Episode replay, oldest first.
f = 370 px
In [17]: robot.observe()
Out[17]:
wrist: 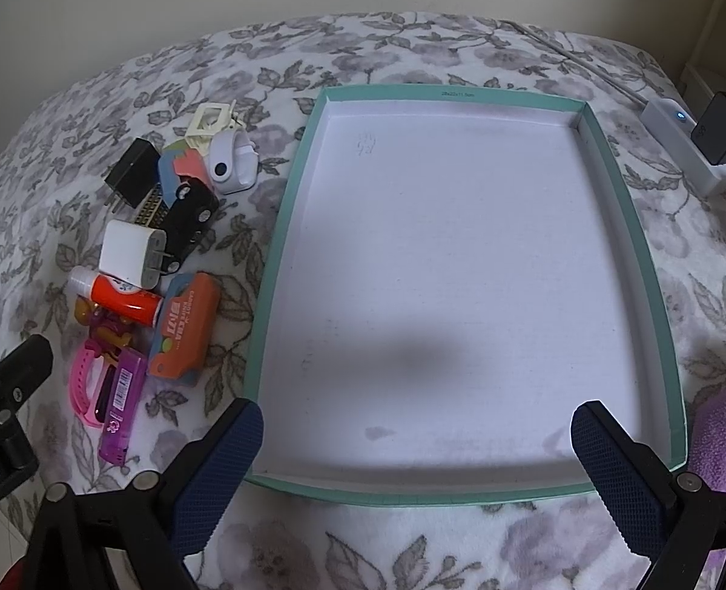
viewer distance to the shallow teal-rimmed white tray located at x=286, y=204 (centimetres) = 22.8
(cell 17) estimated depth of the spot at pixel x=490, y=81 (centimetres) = 31.0
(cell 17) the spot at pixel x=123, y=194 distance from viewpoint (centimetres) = 27.2
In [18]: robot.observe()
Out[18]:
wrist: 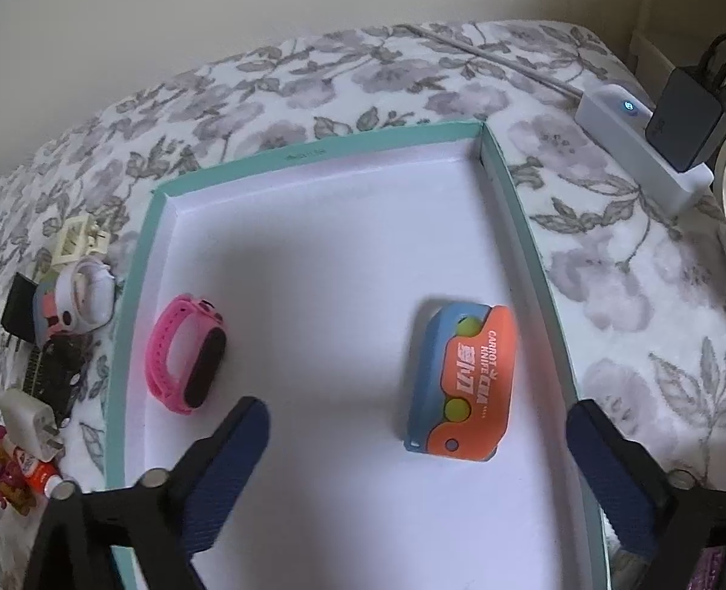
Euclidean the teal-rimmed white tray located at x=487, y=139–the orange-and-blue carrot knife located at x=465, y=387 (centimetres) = 14.8
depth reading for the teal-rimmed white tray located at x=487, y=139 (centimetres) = 20.2
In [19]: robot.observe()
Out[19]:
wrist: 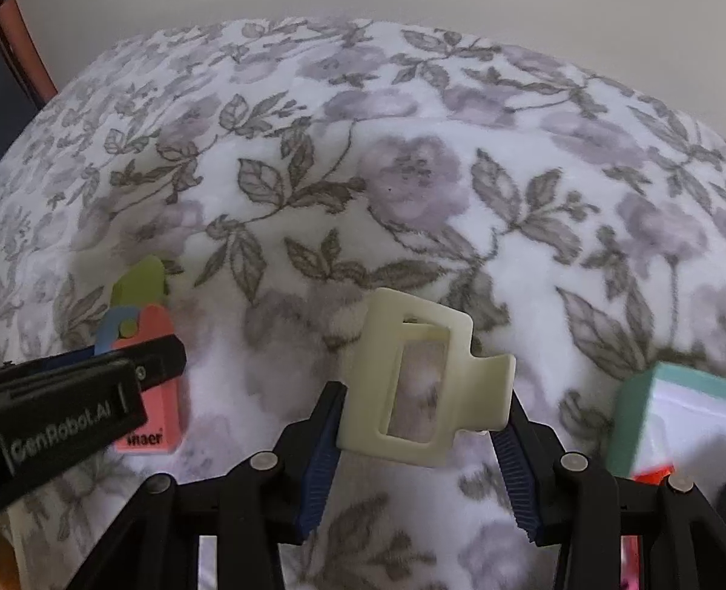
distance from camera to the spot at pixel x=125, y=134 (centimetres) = 28.2
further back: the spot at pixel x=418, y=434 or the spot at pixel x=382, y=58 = spot at pixel x=382, y=58
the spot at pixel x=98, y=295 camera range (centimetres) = 20.1
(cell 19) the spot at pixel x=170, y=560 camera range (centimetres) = 5.1
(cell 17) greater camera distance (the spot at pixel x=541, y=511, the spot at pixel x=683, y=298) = spot at pixel x=683, y=298
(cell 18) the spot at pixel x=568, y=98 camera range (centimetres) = 24.9
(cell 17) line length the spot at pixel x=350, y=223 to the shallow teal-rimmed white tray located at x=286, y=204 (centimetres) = 4.5
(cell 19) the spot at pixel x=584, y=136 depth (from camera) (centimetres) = 20.1
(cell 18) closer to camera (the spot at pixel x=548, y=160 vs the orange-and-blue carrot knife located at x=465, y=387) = orange-and-blue carrot knife located at x=465, y=387
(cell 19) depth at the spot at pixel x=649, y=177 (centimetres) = 18.1
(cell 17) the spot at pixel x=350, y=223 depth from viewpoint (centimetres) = 24.5
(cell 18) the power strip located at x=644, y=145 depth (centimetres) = 18.1
